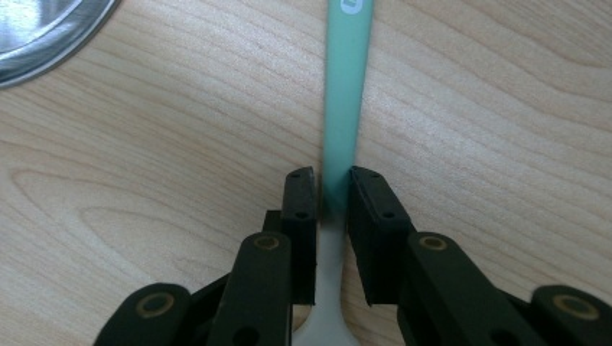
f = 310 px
Tell me the distance between the spot at (181,120) and the teal handle at (345,92).
Options: 6.2 cm | 9.1 cm
-> 6.2 cm
Tell me the distance between the spot at (194,150) and the spot at (19,129).
Options: 40.6 cm | 22.1 cm | 6.6 cm | 12.1 cm
-> 6.6 cm
Tell me the distance between the spot at (357,317) and the spot at (358,294). In centimeters, please.
-> 1.4 cm
